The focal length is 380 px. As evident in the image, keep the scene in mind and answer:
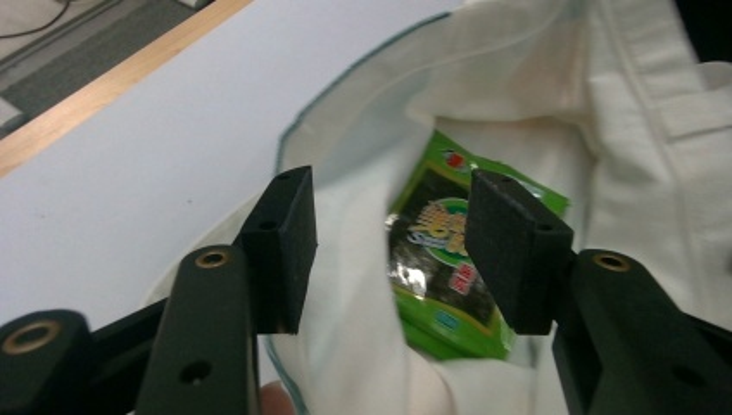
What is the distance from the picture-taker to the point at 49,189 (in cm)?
27.4

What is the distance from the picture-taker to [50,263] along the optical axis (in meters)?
0.246

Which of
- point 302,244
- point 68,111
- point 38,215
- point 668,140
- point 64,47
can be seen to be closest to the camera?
point 302,244

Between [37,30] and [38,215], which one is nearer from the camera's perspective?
[38,215]

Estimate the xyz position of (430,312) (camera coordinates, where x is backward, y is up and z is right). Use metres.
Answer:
(-0.211, -0.060, 0.038)

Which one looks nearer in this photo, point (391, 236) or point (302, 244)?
point (302, 244)

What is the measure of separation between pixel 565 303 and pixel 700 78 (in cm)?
23.8

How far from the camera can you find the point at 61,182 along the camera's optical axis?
0.910 feet

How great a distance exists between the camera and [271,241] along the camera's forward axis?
0.256 ft

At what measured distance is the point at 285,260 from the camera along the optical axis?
7.9cm

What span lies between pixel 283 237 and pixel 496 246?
0.053m

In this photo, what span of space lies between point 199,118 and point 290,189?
10.08 inches

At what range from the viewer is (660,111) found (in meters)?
0.231

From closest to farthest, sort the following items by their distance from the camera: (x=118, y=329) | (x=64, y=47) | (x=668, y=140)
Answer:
1. (x=118, y=329)
2. (x=668, y=140)
3. (x=64, y=47)

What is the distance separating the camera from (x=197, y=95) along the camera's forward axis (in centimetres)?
32.5

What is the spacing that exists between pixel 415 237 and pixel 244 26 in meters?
0.285

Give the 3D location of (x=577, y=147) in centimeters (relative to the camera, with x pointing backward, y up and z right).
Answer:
(-29.0, 4.6, 16.6)

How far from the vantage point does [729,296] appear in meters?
0.175

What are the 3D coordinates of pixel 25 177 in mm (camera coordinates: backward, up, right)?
(-279, 22, -255)

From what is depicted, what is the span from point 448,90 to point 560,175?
0.110 meters

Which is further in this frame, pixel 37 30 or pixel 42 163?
pixel 37 30

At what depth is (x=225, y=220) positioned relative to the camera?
266 mm

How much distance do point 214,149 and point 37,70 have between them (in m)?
1.398
